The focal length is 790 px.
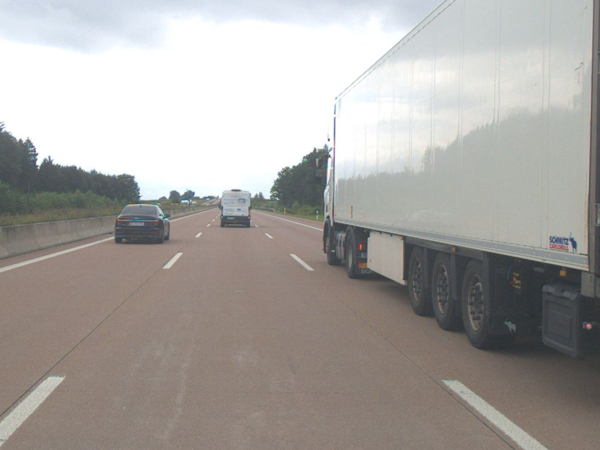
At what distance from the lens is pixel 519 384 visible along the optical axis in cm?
713

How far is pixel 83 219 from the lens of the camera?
33599mm

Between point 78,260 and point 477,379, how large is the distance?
1533 cm

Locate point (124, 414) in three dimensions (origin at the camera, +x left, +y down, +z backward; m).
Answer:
(1.27, 1.31, -5.67)

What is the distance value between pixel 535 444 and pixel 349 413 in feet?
4.36

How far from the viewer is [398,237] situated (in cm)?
1284

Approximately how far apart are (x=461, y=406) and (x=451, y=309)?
356 cm

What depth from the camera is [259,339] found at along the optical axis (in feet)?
30.2

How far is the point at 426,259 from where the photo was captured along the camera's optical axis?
1092cm

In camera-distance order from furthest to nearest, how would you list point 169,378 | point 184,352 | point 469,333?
point 469,333 → point 184,352 → point 169,378

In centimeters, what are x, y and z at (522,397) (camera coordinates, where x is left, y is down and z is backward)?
(-181, 134, -663)

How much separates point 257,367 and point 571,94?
361 cm

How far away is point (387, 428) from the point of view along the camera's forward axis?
5610 millimetres

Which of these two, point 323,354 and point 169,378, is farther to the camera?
point 323,354

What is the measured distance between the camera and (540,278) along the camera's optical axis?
7.23 m

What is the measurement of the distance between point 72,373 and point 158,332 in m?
2.35

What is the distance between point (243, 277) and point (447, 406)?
1070cm

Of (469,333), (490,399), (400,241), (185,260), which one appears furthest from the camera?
(185,260)

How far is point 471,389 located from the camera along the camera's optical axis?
6834 mm

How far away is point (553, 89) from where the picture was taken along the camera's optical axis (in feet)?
22.1

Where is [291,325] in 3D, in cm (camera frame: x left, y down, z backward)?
(12, 123, -1028)

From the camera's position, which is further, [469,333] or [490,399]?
[469,333]

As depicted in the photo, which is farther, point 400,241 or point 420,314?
point 400,241
